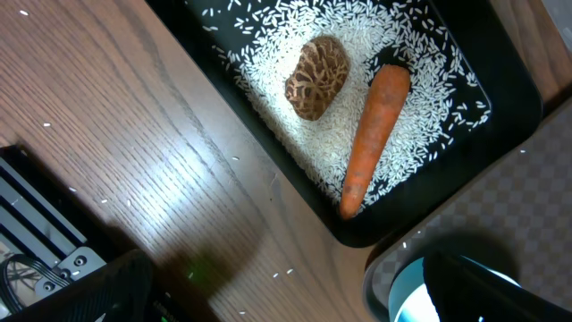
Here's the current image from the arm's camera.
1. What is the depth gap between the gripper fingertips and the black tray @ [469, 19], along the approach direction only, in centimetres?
I'd say 17.3 centimetres.
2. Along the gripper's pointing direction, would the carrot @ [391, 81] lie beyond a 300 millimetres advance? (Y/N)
N
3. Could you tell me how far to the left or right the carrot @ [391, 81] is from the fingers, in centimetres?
It's 7.9 centimetres right.
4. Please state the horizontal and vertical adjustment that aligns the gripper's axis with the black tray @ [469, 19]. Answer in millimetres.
It's 138 millimetres right and 73 millimetres up.
